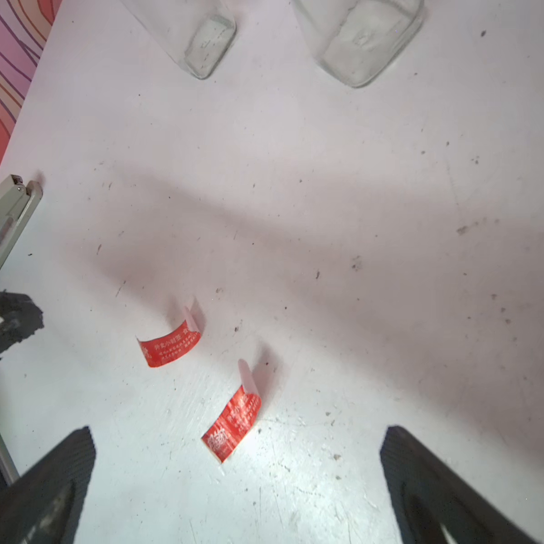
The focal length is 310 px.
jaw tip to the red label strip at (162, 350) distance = 147 millimeters
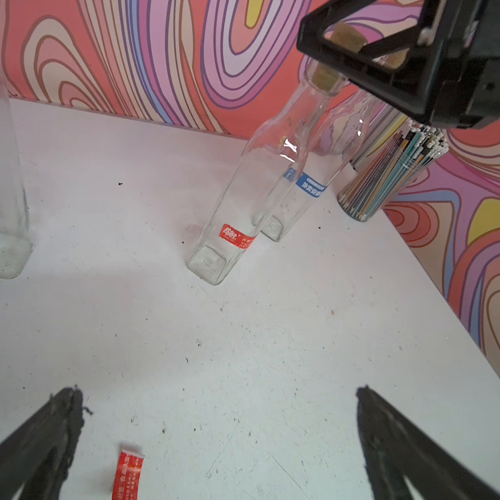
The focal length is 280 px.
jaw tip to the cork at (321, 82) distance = 206 millimeters
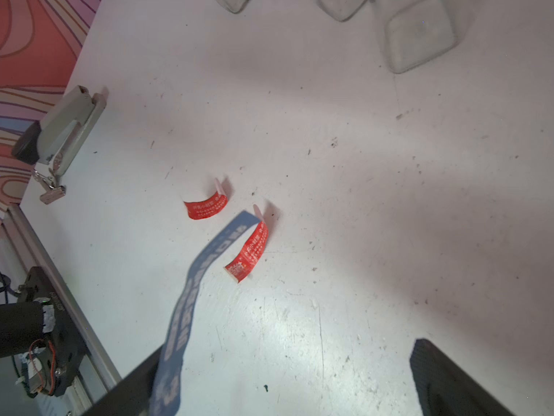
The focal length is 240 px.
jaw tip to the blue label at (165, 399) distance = 49 millimeters
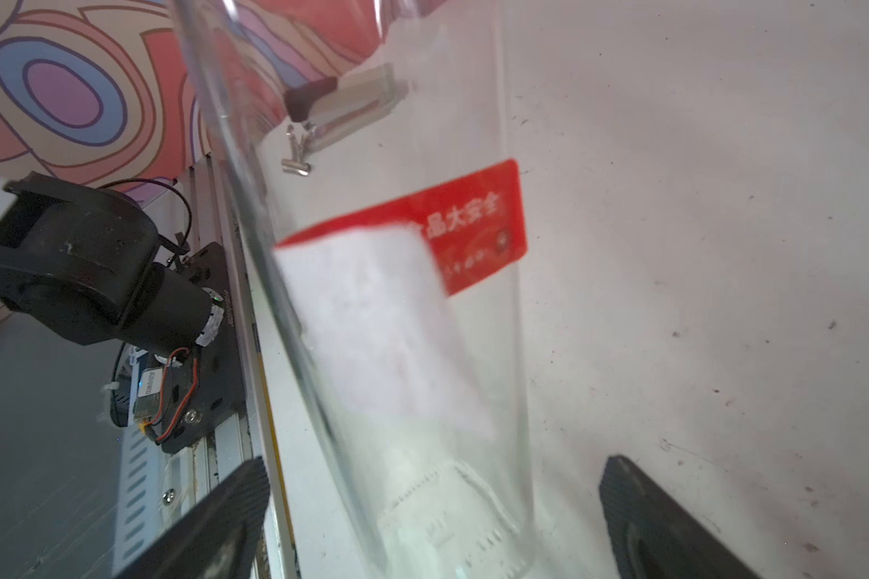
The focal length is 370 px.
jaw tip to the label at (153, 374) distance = 339 millimeters
